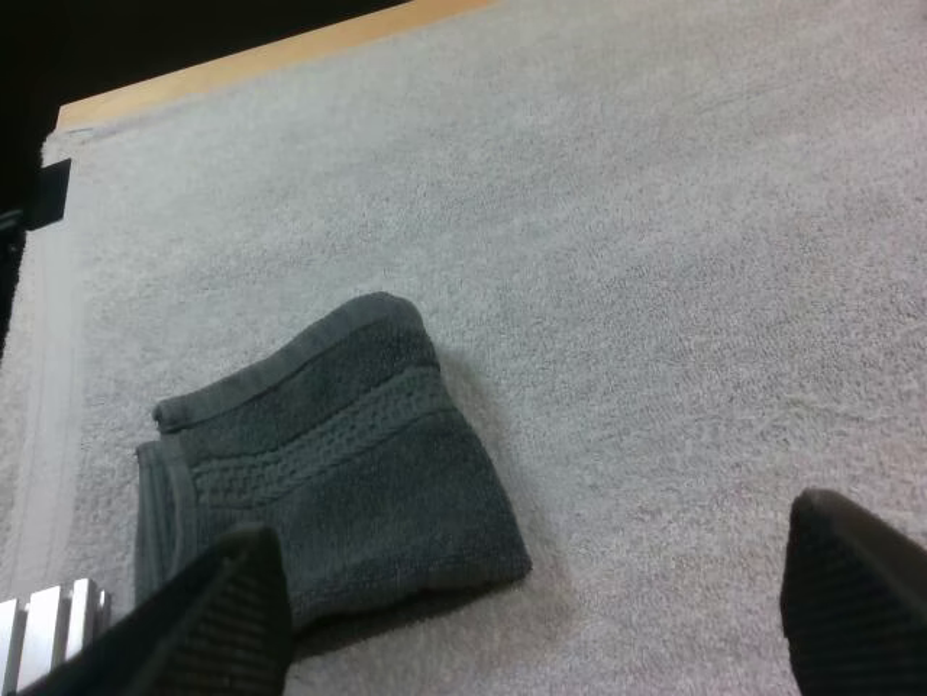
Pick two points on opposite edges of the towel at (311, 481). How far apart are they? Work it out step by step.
True span: about 14.5 cm
Opposite edges: (136, 542), (469, 428)
Span in the image = sqrt((469 - 136)^2 + (542 - 428)^2) = 352 px
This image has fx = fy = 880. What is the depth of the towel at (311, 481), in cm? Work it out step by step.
Depth = focal length * true span / span in the image = 880 * 14.5 / 352 = 36.2 cm
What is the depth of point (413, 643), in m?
0.358
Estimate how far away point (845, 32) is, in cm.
52.7
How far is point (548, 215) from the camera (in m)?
0.486
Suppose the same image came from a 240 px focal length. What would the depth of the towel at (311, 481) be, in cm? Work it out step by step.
Depth = focal length * true span / span in the image = 240 * 14.5 / 352 = 9.9 cm
